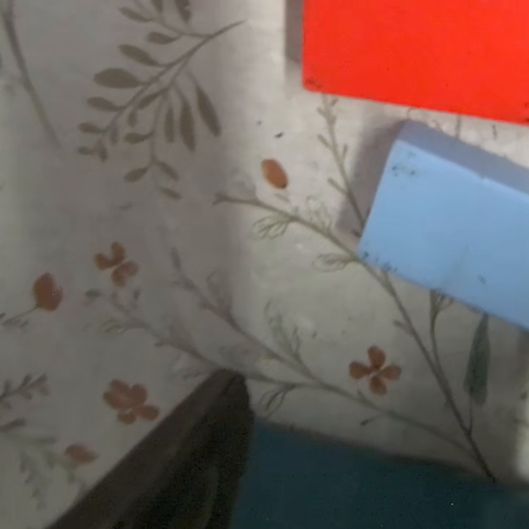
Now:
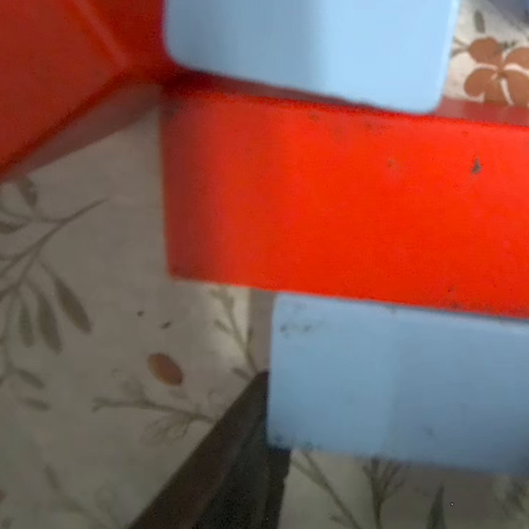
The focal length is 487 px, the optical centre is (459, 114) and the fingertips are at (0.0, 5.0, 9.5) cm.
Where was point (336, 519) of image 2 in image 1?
[398, 323]
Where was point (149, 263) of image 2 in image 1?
[270, 80]
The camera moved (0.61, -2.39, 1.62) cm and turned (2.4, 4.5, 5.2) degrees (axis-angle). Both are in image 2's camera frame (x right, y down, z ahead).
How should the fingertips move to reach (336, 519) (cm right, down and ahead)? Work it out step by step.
In image 1: (398, 323)
Lens distortion: small
Without the rotation = (398, 323) rotated by (-2.4, -4.5, -5.2) degrees = (378, 357)
Parallax in y = 357 - 519 = -162 px
Pixels from centre = 357 - 114 = 243 px
Depth = (focal length * move down - pixels from centre * move ahead) / parallax = (487 * (-2.39) - 243 * 1.62) / (-162) = (-1163.93 - 393.66) / (-162) = -1557.59 / (-162) = 9.6 cm
Right of the camera ≈ -2.4 cm
Down from the camera ≈ 7.5 cm
From the fingertips = (right, down, depth) - fingertips = (-2.4, 7.5, 9.6) - (0.0, 5.0, 9.5) = (-2.4, 2.5, 0.1) cm
Between the fingers? no
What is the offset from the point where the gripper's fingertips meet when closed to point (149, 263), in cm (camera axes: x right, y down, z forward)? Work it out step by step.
In image 1: (270, 80)
Lens distortion: small, but non-square pixels can throw off triangulation
Depth by eye ≈ 8.7 cm
Right of the camera ≈ -5.5 cm
Down from the camera ≈ 2.5 cm
From the fingertips = (right, down, depth) - fingertips = (-5.5, 2.5, 8.7) - (0.0, 5.0, 9.5) = (-5.5, -2.5, -0.8) cm
Between the fingers? no
